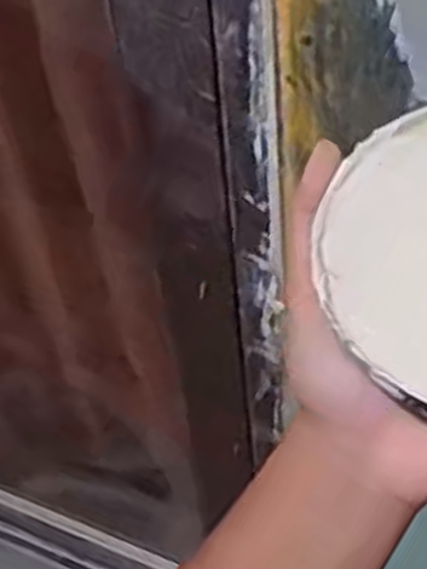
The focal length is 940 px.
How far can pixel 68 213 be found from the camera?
1526 millimetres

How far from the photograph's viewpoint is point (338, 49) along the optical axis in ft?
1.68

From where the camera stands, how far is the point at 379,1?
480 mm

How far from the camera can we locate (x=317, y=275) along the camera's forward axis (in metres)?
0.34

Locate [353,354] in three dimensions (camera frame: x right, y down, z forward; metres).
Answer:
(0.049, 0.024, 0.325)

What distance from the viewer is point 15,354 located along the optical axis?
71.11 inches

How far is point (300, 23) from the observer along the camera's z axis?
1.692 ft

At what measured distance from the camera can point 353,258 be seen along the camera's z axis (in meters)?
0.34

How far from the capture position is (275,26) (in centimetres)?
52.8

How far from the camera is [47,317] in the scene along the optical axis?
5.537 feet

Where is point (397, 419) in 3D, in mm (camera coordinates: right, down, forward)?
(66, 48, 330)
